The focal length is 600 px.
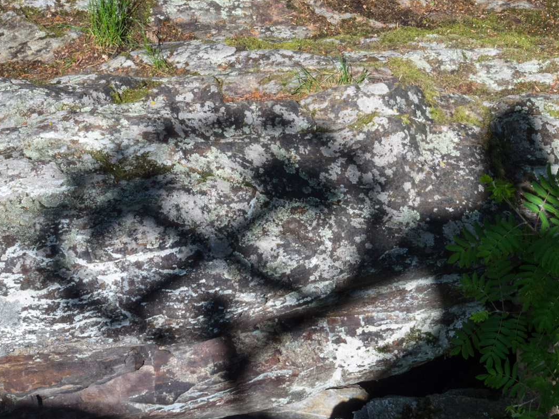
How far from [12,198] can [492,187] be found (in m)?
2.50

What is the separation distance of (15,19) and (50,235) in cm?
201

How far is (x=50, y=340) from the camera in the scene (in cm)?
329

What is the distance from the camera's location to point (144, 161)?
3.36 m

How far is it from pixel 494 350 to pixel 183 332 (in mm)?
1657

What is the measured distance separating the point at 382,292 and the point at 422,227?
51 centimetres

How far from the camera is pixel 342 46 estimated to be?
4.09 metres

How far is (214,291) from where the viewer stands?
10.6 feet

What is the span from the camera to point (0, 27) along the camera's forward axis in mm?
4356

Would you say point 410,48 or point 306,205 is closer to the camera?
point 306,205

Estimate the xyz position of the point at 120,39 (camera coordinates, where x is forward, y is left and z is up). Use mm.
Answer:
(4224, 1054, 1137)

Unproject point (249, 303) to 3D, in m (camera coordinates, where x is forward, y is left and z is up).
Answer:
(3.29, 0.16, -0.51)

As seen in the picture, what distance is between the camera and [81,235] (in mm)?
3147

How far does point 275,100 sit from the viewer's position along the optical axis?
362 cm

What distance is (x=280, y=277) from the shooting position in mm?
3251

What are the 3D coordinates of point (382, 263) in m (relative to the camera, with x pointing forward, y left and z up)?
(3.32, -0.58, -0.30)

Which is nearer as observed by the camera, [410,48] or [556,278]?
[556,278]

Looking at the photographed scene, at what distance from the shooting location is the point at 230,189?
10.8ft

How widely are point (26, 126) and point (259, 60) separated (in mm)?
1442

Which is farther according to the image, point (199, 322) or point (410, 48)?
point (410, 48)

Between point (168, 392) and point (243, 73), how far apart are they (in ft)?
6.59
